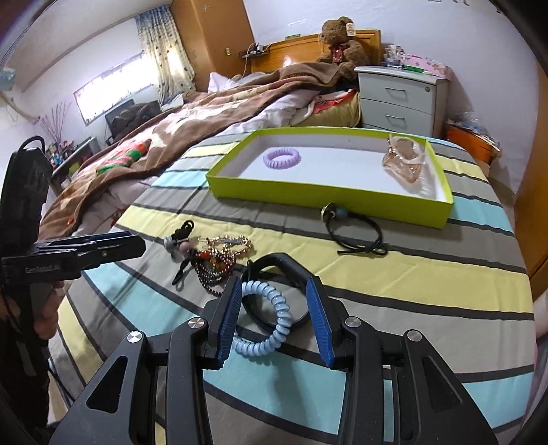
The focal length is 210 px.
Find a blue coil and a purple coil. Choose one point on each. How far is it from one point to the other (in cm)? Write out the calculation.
Blue coil: pixel (242, 346), depth ≈ 12.7 cm
Purple coil: pixel (278, 164), depth ≈ 27.8 cm
Difference in the image plane ≈ 17.1 cm
Depth difference = 27.8 - 12.7 = 15.1 cm
Straight-line distance = √(difference in the image plane² + depth difference²) = √(17.1² + 15.1²) = 22.8 cm
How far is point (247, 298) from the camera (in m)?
0.15
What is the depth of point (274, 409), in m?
0.10
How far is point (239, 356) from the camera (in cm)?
12.9
